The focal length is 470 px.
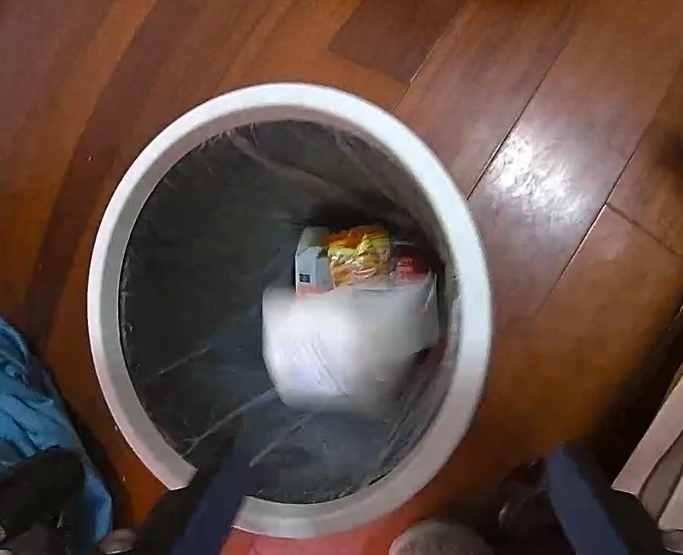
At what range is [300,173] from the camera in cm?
31.9

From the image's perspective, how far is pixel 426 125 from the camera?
0.464 metres

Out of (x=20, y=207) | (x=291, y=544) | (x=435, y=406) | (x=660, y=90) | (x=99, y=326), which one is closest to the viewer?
(x=435, y=406)

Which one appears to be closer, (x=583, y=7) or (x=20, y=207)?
(x=583, y=7)

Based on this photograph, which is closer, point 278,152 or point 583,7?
point 278,152

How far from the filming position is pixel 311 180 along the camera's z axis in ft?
1.097

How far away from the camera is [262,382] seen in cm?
38.2

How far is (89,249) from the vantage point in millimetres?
642

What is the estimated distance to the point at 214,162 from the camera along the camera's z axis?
28.0cm

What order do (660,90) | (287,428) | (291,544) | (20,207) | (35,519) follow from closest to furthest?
(35,519) < (287,428) < (660,90) < (291,544) < (20,207)

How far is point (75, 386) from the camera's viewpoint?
2.155 ft

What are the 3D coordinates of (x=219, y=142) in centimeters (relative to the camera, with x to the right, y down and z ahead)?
(-7.3, -8.0, 26.3)

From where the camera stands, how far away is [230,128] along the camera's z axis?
252 mm

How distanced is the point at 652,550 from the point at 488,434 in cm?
39.9

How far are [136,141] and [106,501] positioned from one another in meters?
0.513

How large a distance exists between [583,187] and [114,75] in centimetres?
68.9

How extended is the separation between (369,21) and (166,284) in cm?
38.0

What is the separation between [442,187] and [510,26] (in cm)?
36.1

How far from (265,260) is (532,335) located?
0.852 ft

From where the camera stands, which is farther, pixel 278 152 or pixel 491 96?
pixel 491 96

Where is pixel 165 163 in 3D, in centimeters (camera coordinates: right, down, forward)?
(-10.6, -6.9, 26.1)

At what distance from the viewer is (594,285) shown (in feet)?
1.320

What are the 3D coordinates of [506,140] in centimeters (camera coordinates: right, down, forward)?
(16.1, -14.1, 43.4)
